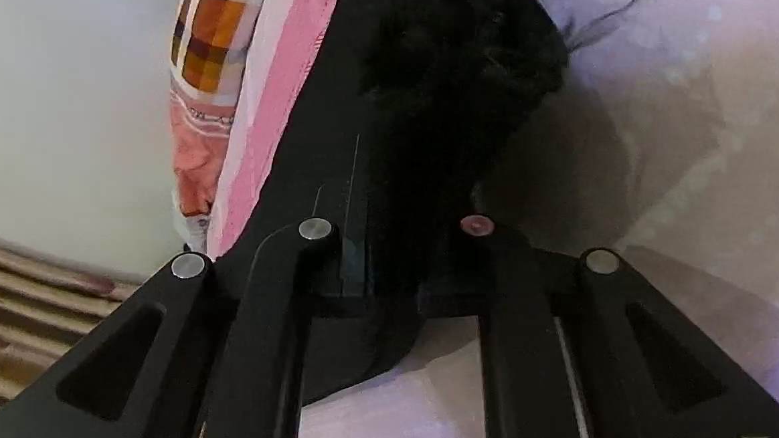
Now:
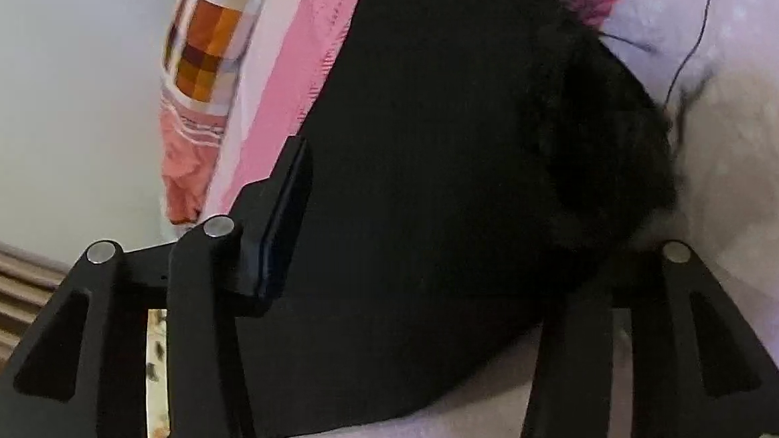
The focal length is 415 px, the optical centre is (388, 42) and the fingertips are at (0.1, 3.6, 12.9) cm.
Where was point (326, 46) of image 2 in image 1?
[320, 26]
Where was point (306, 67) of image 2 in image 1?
[302, 49]
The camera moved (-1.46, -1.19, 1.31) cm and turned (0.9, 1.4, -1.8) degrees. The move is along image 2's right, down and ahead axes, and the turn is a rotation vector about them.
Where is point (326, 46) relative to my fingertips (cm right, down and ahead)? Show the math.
Match in image 1: (320, 26)
Lens distortion: too large to triangulate
Depth ≈ 29.1 cm
Right of the camera = (x - centre x) · depth / focal length = (326 - 388) · 29.1 / 415 = -4.3 cm
Down from the camera = (y - centre y) · depth / focal length = (46 - 42) · 29.1 / 415 = 0.3 cm
From the fingertips = (right, down, depth) - fingertips = (-4.3, 0.3, 29.1) - (0.1, 3.6, 12.9) = (-4.4, -3.3, 16.2) cm
Between the fingers? no
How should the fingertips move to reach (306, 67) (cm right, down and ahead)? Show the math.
Match in image 1: (302, 49)
Lens distortion: small
Without the rotation = (302, 49) rotated by (-0.9, -1.4, 1.8) degrees = (291, 53)
Disparity in x = 291 - 306 = -15 px
Pixels from centre = 291 - 388 = -97 px
Depth = (focal length · move right - pixels from centre · move ahead) / disparity = (415 · (-1.46) - (-97) · 1.31) / (-15) = (-605.9 - (-127.07)) / (-15) = -478.83 / (-15) = 31.9 cm
Right of the camera = (x - centre x) · depth / focal length = (306 - 388) · 31.9 / 415 = -6.3 cm
Down from the camera = (y - centre y) · depth / focal length = (67 - 42) · 31.9 / 415 = 1.9 cm
From the fingertips = (right, down, depth) - fingertips = (-6.3, 1.9, 31.9) - (0.1, 3.6, 12.9) = (-6.4, -1.7, 19.0) cm
Between the fingers? no
